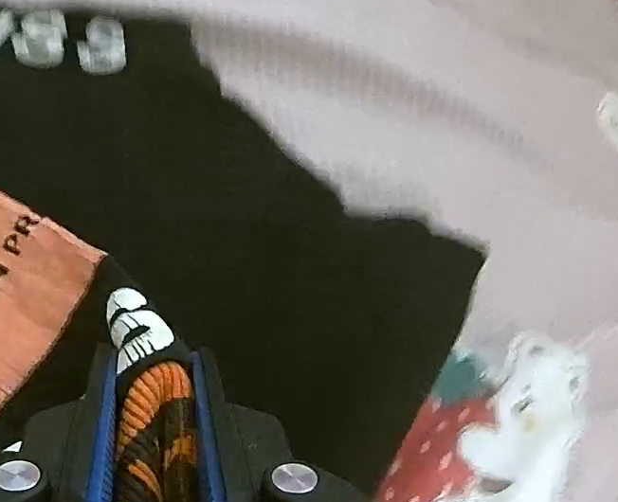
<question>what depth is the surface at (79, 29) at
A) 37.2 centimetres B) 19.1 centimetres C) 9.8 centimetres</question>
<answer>B</answer>
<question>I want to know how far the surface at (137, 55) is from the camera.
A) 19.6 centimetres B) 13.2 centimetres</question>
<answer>A</answer>
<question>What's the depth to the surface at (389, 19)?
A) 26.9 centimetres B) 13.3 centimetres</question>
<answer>A</answer>
